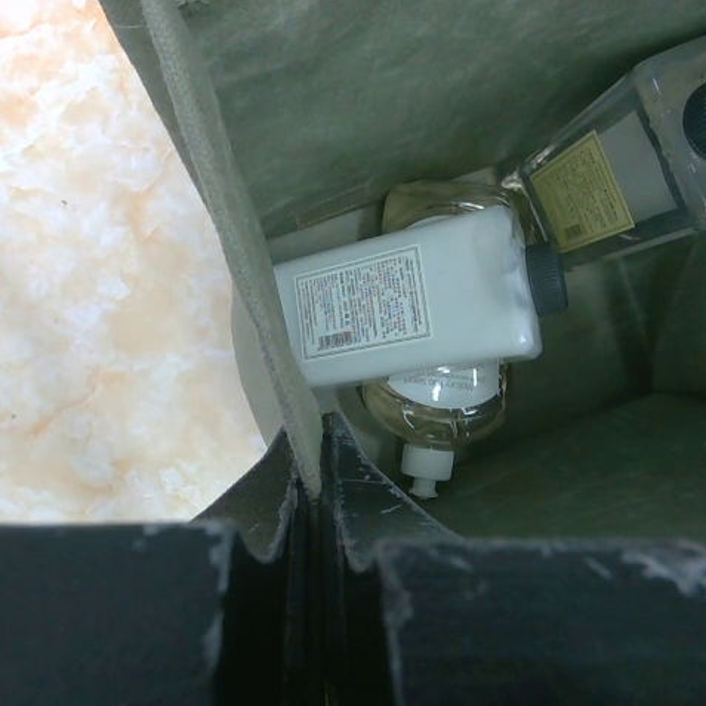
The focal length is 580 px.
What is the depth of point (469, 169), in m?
0.35
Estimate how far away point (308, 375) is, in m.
0.31
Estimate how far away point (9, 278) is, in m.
0.38
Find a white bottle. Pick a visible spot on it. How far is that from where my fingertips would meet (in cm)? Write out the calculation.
Where the fingertips would meet: pixel (319, 426), depth: about 14.9 cm
White bottle: pixel (441, 292), depth: about 29.4 cm
Forward = object depth - fingertip depth = 29.4 - 14.9 = 14.5 cm
Right of the fingertips: about 6.3 cm
Down from the fingertips: about -4.9 cm
Total distance = sqrt(forward^2 + right^2 + down^2) = sqrt(14.5^2 + 6.3^2 + (-4.9)^2) = 16.6 cm
